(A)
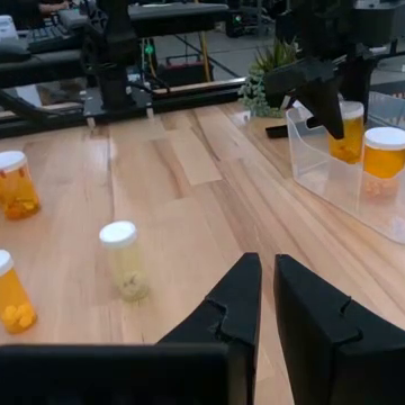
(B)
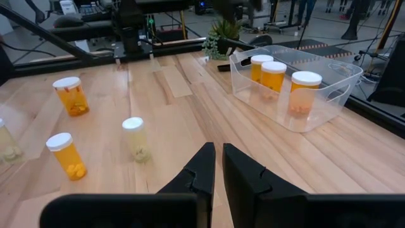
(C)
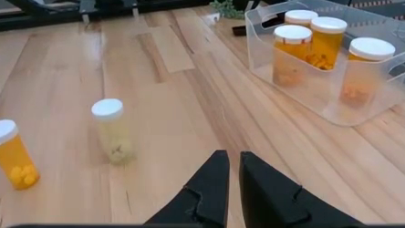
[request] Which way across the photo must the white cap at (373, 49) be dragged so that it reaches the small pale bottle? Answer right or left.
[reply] left
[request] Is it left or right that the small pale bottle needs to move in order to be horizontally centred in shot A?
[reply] right
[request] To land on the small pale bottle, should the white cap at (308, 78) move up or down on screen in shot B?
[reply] down
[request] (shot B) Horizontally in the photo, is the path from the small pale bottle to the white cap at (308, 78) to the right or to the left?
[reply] right
